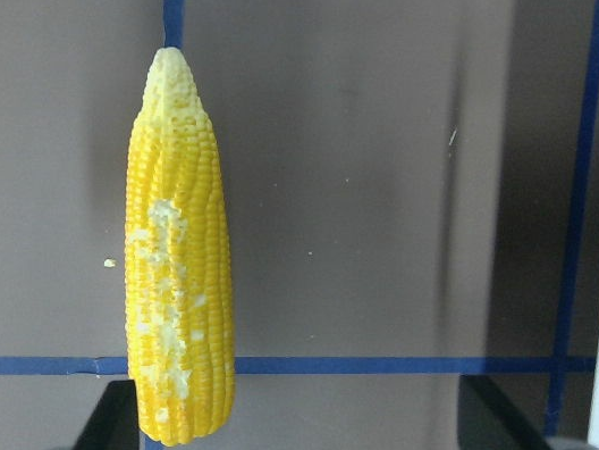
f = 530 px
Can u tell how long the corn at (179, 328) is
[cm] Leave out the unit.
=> 18.3
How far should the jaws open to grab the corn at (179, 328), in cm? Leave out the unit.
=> 4.7
